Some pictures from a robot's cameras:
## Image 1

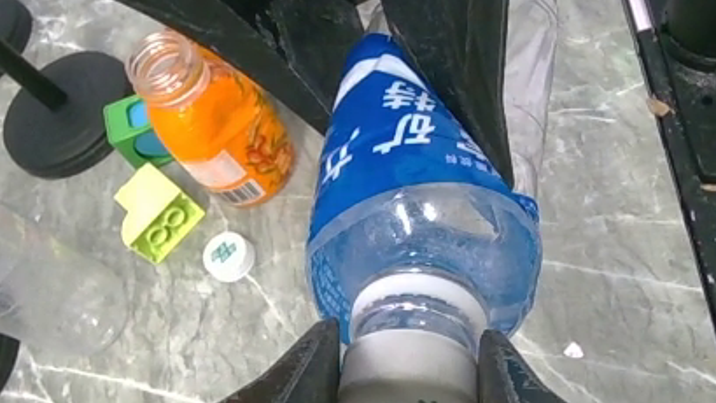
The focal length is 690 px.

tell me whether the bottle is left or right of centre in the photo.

left

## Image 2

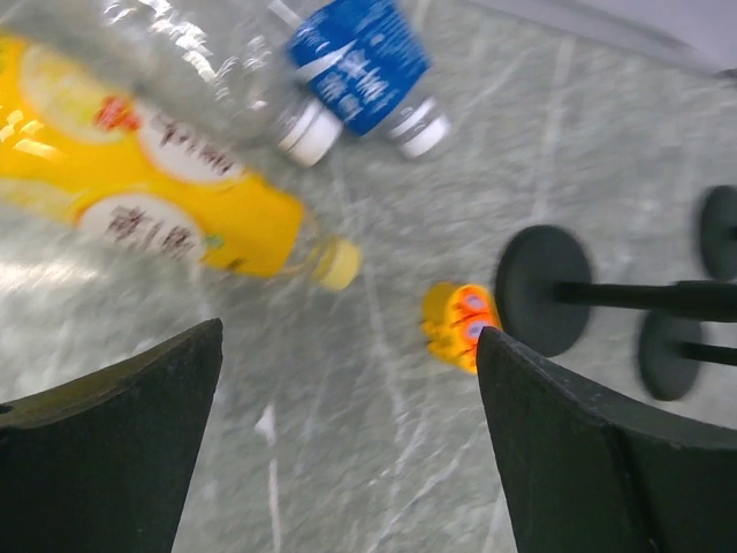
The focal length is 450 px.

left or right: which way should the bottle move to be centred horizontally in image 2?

right

